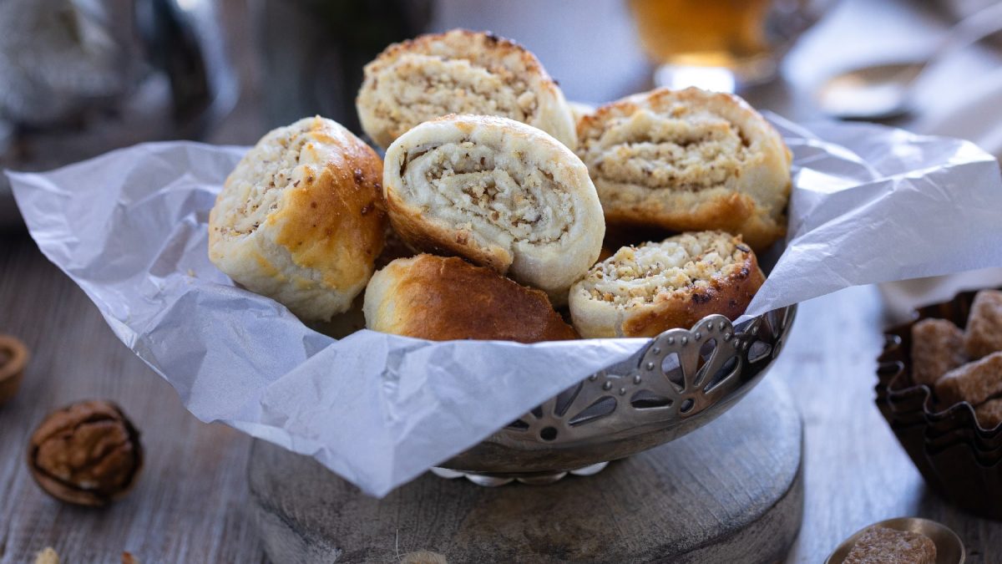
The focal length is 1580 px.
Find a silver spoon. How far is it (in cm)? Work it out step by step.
Pixel: (915, 525)
Opposite edges: (835, 549), (958, 539)
Apparent span = sqrt((958 - 835)^2 + (549 - 539)^2) = 123 px
True span ≈ 3.8 cm
Depth = focal length * true span / apparent span = 1580 * 3.8 / 123 = 48.8 cm
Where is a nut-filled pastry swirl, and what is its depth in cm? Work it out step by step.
Pixel: (495, 200)
Opposite edges: (387, 151), (599, 244)
Apparent span = sqrt((599 - 387)^2 + (244 - 151)^2) = 232 px
True span ≈ 6.6 cm
Depth = focal length * true span / apparent span = 1580 * 6.6 / 232 = 44.9 cm
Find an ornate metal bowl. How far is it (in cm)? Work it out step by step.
Pixel: (632, 402)
Opposite edges: (440, 474), (791, 323)
Apparent span = sqrt((791 - 440)^2 + (474 - 323)^2) = 382 px
True span ≈ 10.7 cm
Depth = focal length * true span / apparent span = 1580 * 10.7 / 382 = 44.3 cm
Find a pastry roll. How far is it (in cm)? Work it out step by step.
Pixel: (460, 85)
Opposite edges: (361, 83), (558, 88)
Apparent span = sqrt((558 - 361)^2 + (88 - 83)^2) = 197 px
True span ≈ 6.2 cm
Depth = focal length * true span / apparent span = 1580 * 6.2 / 197 = 49.7 cm
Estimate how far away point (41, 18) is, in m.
0.668
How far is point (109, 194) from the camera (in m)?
0.528
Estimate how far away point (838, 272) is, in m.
0.463
